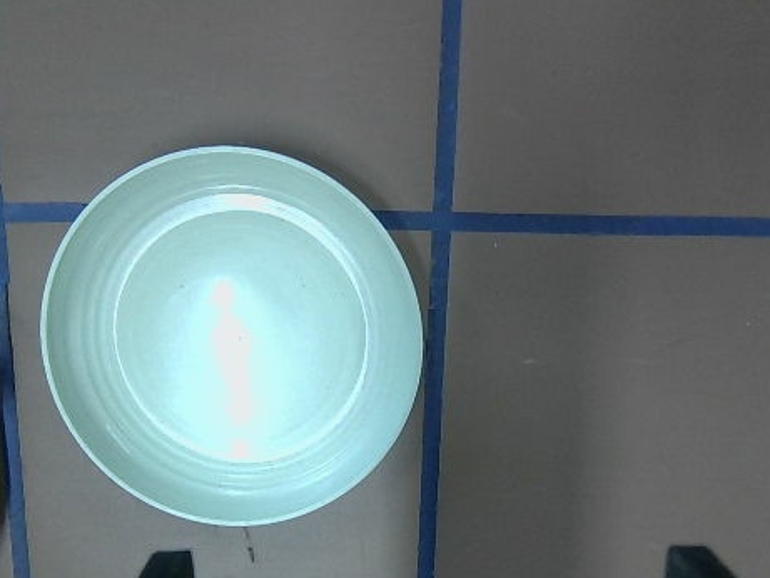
<question>Find the true width of the pale mint-green plate @ (231, 323). Answer in a sentence.</question>
<answer>My estimate is 196 millimetres.</answer>
<question>camera to the pale mint-green plate @ (231, 323) distance pls
Tell me briefly.</question>
<answer>419 millimetres, roughly.</answer>
